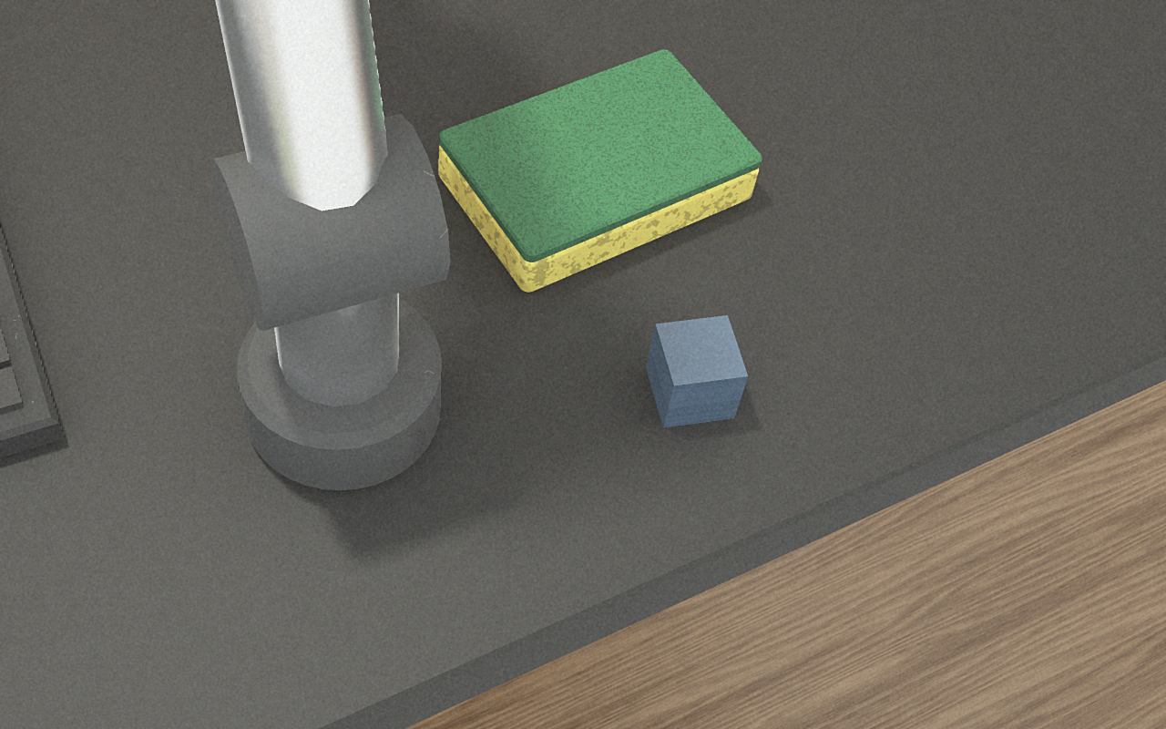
**Question:** Can you measure the spot at pixel x=241, y=170 to the sponge at x=596, y=168?
**Answer:** 192 mm

**Question:** From this vantage point, how far off is the block at x=696, y=371?
**Answer:** 522 mm

**Question:** Which is at less depth: the spot at pixel x=241, y=170 or the sponge at x=596, y=168?
**Answer:** the spot at pixel x=241, y=170

**Question:** Which would the camera see as farther away: the spot at pixel x=268, y=340 or the spot at pixel x=830, y=697?
**Answer:** the spot at pixel x=830, y=697

